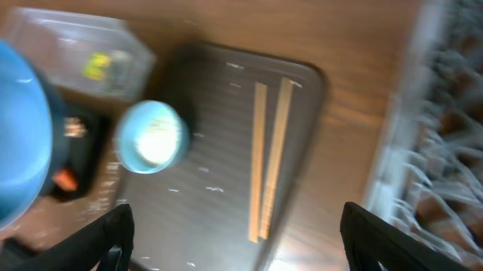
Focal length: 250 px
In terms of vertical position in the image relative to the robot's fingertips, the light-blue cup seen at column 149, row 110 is further up.
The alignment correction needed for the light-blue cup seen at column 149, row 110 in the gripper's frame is 16.0 cm to the left and 6.9 cm down.
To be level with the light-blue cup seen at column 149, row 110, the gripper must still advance 33.8 cm.
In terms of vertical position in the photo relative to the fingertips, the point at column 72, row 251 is further down.
